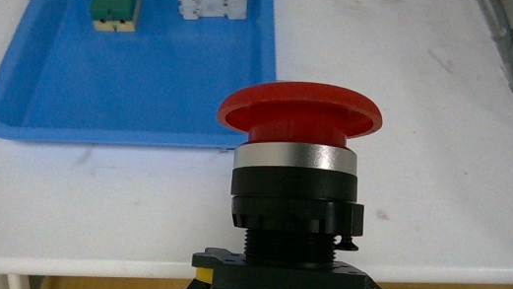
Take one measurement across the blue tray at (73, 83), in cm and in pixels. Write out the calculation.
Real size ≈ 26.2 cm
Edges: (9, 46), (274, 46)
Size in pixels = 274 − 9 = 265 px
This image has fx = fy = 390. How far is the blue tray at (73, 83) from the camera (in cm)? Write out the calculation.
Depth = focal length × real size / size in pixels = 390 × 26.2 / 265 = 38.6 cm
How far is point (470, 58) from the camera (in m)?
0.438
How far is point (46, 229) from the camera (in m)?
0.321
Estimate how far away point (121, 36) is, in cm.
42.7
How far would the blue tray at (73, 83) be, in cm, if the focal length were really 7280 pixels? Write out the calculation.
Depth = focal length × real size / size in pixels = 7280 × 26.2 / 265 = 719.8 cm
